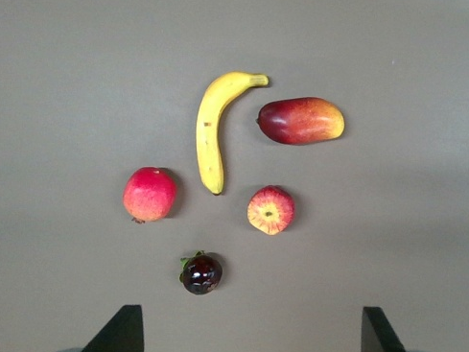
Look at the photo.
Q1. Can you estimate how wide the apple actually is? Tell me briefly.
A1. The apple is approximately 6.6 centimeters in width.

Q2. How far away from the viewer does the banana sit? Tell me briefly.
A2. The banana is at a depth of 54.3 centimeters.

